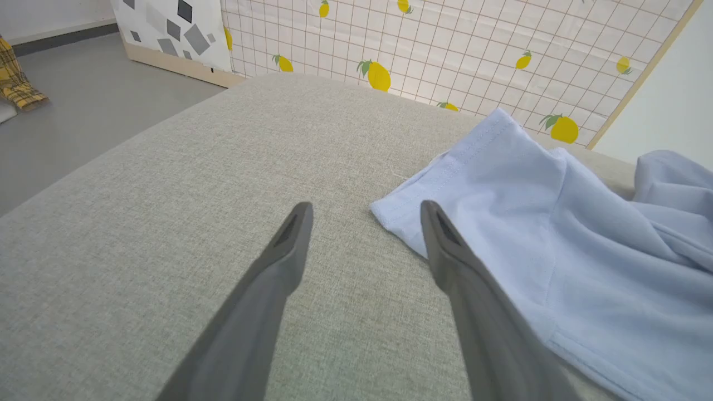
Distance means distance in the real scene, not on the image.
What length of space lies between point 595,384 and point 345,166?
0.210 m

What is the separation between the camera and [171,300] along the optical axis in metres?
0.142

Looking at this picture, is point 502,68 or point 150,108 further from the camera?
point 150,108

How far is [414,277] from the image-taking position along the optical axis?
0.168m

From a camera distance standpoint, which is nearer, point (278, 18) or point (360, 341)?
point (360, 341)

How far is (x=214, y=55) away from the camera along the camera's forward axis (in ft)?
3.304

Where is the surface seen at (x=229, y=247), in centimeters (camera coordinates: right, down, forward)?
(-7.9, 3.6, 16.7)

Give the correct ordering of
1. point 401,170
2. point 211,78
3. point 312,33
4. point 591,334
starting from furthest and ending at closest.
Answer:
point 211,78
point 312,33
point 401,170
point 591,334

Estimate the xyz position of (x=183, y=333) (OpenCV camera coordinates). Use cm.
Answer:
(-8.6, 7.2, 13.2)

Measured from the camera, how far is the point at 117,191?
0.196 metres

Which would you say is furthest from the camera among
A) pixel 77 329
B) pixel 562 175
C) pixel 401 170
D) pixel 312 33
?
pixel 312 33

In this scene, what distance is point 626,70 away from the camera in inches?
26.02

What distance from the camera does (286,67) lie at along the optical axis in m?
0.952

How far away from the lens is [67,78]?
1.006m

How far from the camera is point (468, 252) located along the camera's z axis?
78 mm

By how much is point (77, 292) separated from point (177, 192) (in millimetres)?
83

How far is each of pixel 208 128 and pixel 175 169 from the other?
2.59 inches

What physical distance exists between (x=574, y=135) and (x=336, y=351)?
3.167 ft

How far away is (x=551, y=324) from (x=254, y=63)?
1.101 meters

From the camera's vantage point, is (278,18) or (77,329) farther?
(278,18)

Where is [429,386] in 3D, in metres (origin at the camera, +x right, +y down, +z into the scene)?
(0.035, 0.096, 0.129)

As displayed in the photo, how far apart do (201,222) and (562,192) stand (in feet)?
0.820

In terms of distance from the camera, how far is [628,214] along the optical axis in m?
0.172
